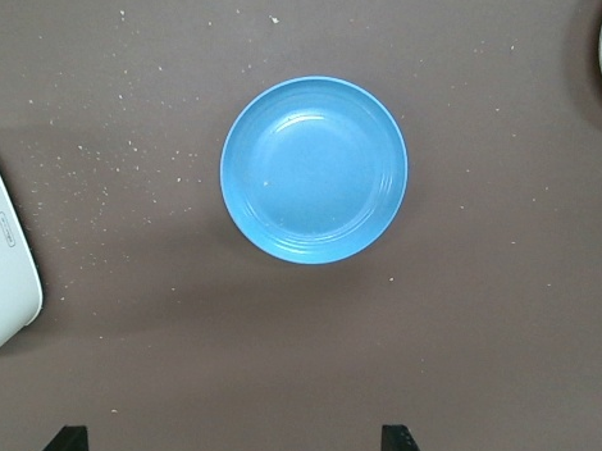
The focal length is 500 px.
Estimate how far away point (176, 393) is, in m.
0.62
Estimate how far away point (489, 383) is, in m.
0.62
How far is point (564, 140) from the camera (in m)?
0.55
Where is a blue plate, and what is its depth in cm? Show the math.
Location: (313, 159)
Endpoints: (220, 170), (406, 170)
Apparent size = 406 - 220 = 186 px
Real size ≈ 19.7 cm
Depth = focal length × real size / apparent size = 500 × 19.7 / 186 = 53.0 cm
